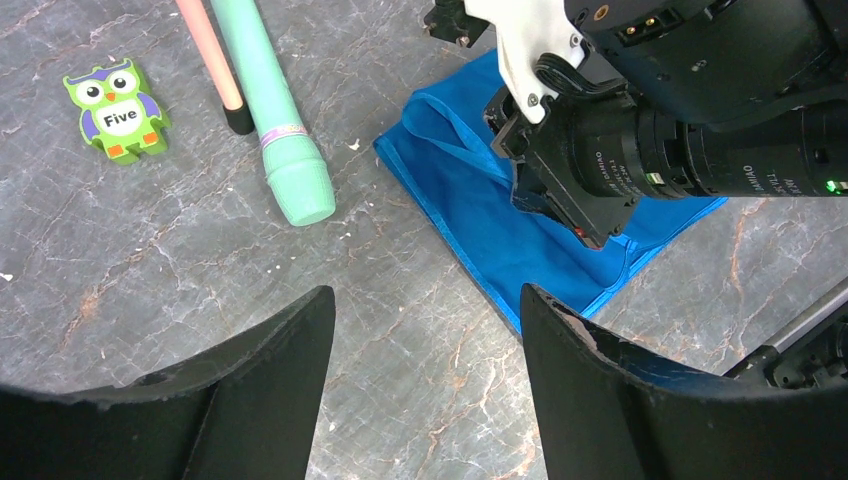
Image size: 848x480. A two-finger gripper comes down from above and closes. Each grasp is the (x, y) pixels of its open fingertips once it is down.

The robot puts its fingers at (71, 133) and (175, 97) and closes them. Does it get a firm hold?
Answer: Yes

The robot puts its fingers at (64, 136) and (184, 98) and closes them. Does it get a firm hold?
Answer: Yes

